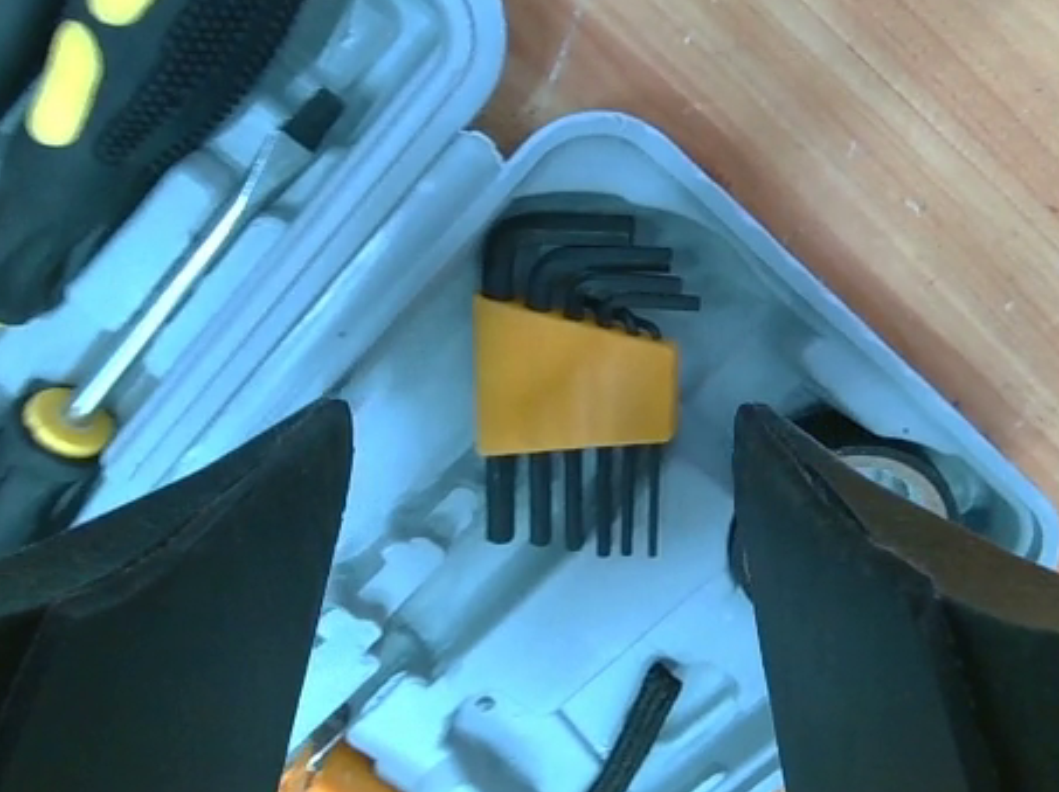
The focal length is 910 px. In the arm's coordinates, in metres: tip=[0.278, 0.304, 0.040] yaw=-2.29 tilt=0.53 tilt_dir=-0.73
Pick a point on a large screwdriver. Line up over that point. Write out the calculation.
Large screwdriver: pixel (176, 22)
Where the gripper would land: (539, 414)
Offset right in the picture ≈ -0.048 m
Offset up in the picture ≈ 0.063 m
Picture right, in the arm's axes = (cos(yaw), sin(yaw)) = (cos(-2.29), sin(-2.29)) = (-0.659, -0.752)
Picture up, in the arm's axes = (-sin(yaw), cos(yaw)) = (0.752, -0.659)
Move = offset right · picture right + offset up · picture up = -0.048 · (-0.659, -0.752) + 0.063 · (0.752, -0.659) = (0.079, -0.005) m
New position = tip + move = (0.278, 0.304) + (0.079, -0.005) = (0.357, 0.299) m
Distance to move = √(0.079² + (-0.005)²) = 0.079 m
Lined up before the move (within 0.02 m)? 0.079 ≥ 0.02, so no
